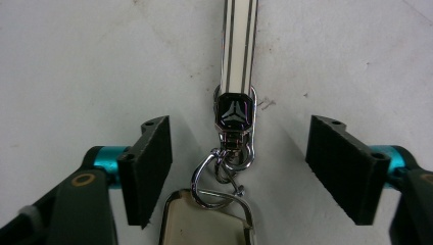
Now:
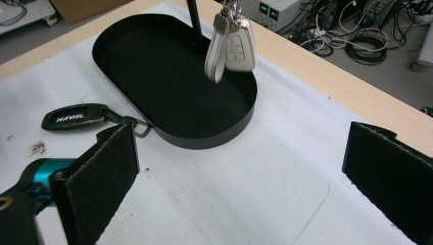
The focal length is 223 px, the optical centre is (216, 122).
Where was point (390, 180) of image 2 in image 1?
on the gripper
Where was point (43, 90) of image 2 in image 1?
out of view
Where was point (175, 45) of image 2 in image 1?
out of view
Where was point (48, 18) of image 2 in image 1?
out of view
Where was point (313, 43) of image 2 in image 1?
out of view
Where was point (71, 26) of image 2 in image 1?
out of view
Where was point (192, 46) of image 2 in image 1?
out of view
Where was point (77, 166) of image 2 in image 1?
on the gripper
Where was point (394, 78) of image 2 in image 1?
out of view
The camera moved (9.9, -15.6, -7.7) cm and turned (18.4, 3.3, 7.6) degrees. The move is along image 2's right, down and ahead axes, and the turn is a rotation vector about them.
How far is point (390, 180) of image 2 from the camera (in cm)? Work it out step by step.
Same point in image 1: it moves with the camera, so can't triangulate
Depth ≈ 7.4 cm
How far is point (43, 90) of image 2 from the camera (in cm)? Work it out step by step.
Same point in image 1: out of view, so can't triangulate
Depth ≈ 35.1 cm
